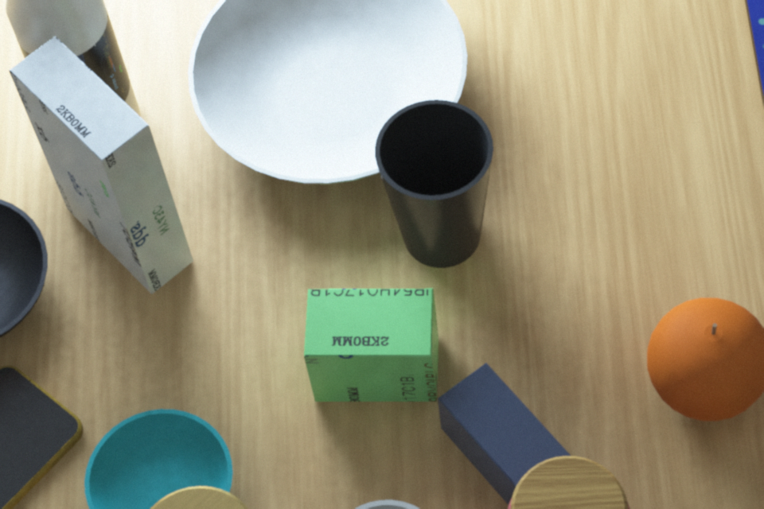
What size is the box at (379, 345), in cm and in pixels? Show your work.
Actual span ≈ 8.0 cm
Opposite edges: (305, 345), (438, 345)
Apparent span = 438 − 305 = 133 px
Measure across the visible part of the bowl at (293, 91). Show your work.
Actual span ≈ 18.0 cm
Opposite edges: (189, 91), (461, 91)
Apparent span = 461 − 189 = 272 px
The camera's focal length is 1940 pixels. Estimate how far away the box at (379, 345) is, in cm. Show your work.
Depth = focal length × actual span ÷ apparent span = 1940 × 8.0 ÷ 133 = 116.7 cm
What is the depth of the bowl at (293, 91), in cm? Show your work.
Depth = focal length × actual span ÷ apparent span = 1940 × 18.0 ÷ 272 = 128.4 cm
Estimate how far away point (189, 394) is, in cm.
122.1
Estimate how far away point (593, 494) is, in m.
1.048
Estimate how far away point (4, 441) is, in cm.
120.6
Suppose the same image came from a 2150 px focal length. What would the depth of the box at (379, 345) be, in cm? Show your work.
Depth = focal length × actual span ÷ apparent span = 2150 × 8.0 ÷ 133 = 129.3 cm
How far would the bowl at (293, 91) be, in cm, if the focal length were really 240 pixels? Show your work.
Depth = focal length × actual span ÷ apparent span = 240 × 18.0 ÷ 272 = 15.9 cm
